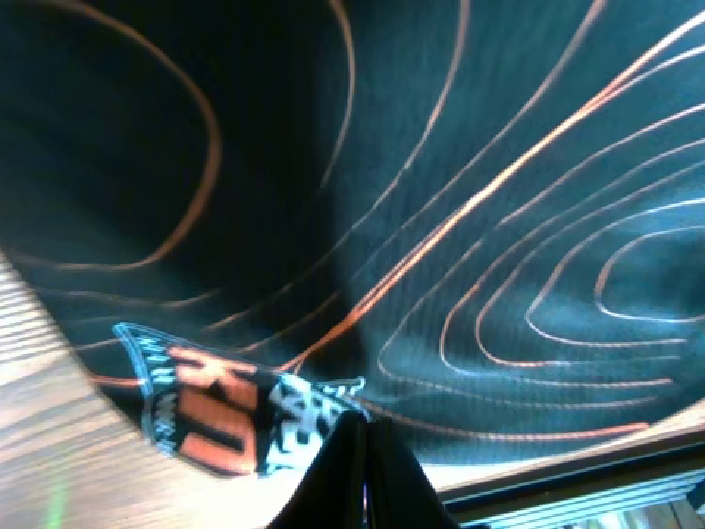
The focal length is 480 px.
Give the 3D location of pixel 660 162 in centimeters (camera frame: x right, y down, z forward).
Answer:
(7.3, -2.4, 11.0)

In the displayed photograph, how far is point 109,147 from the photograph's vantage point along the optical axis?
0.09 metres

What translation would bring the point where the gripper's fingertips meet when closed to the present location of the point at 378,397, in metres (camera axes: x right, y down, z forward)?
(0.007, 0.013, 0.075)

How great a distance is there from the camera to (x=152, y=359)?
0.14 meters

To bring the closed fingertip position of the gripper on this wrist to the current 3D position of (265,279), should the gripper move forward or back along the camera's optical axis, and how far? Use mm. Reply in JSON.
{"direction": "forward", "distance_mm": 27}

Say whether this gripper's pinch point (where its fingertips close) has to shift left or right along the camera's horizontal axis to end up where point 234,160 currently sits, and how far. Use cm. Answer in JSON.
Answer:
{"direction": "left", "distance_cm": 2.6}

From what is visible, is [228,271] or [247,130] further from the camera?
[228,271]

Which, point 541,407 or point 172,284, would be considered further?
point 541,407

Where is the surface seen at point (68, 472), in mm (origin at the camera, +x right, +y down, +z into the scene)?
(-113, 83, 192)

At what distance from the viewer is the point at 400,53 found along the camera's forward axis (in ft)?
0.28

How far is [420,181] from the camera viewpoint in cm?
10.5

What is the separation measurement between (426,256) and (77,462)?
6.36 inches

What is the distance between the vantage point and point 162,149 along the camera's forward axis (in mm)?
92

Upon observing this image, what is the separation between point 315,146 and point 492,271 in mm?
64

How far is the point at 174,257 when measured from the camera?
11.3 cm

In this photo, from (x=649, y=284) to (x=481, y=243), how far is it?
66mm

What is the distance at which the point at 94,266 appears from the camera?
0.11 meters

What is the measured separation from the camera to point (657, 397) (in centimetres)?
21.2

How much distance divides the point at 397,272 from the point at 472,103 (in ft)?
0.16

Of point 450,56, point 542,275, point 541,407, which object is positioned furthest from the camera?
point 541,407

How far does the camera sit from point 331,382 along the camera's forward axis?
0.16 meters

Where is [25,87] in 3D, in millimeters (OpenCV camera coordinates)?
(-54, -30, 81)

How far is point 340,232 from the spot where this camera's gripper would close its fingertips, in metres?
0.04

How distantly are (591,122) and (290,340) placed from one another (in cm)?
9.6

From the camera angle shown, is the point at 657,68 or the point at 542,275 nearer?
the point at 657,68

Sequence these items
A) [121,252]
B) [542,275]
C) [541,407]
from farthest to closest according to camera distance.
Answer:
[541,407], [542,275], [121,252]

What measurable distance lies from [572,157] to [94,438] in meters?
0.18
